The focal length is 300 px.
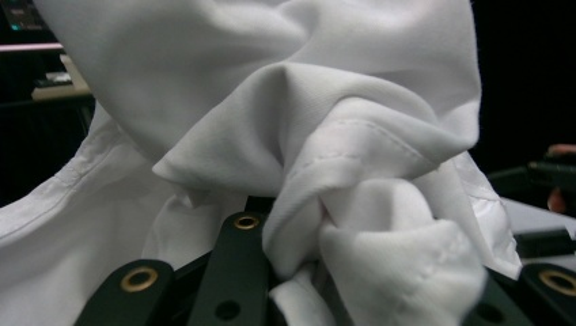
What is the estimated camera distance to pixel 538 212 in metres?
0.44

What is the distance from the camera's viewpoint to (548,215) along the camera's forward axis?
17.07 inches
